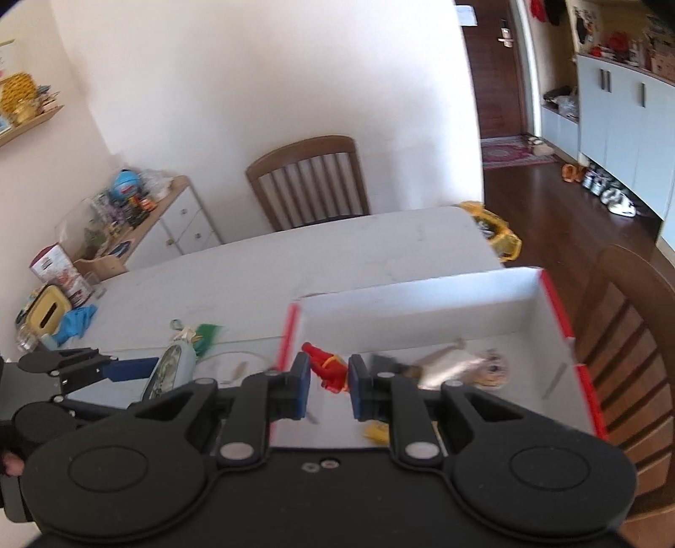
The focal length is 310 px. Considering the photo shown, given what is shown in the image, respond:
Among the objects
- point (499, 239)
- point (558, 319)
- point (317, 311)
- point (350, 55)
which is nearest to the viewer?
point (558, 319)

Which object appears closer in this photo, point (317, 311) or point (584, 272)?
point (317, 311)

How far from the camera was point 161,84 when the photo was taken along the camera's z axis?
980mm

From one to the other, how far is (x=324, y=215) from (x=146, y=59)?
3.599 feet

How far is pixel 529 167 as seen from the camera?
2.050 m

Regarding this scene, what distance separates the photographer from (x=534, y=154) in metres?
2.134

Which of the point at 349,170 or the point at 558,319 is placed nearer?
the point at 558,319

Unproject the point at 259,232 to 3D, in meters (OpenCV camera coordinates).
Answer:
(-0.357, -0.275, 1.513)

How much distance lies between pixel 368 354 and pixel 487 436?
0.349 metres

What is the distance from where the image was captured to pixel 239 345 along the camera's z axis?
19.28 inches

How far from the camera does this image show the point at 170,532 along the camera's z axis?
0.033 m

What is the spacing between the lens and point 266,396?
83 millimetres

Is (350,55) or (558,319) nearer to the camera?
(558,319)

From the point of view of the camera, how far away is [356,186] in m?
1.220

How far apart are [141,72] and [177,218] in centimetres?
71.0

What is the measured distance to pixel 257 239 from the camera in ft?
2.356

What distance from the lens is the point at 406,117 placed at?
1098 mm

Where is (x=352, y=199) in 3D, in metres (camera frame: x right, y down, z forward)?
(0.088, -0.377, 1.291)

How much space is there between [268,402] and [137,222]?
4.243 ft

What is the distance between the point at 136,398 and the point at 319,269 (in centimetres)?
41.7

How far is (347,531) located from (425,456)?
0.024 metres

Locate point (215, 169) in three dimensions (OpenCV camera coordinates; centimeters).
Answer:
(-52.2, -53.8, 128.1)

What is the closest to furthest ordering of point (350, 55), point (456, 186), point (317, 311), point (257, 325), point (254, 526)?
point (254, 526)
point (317, 311)
point (257, 325)
point (350, 55)
point (456, 186)
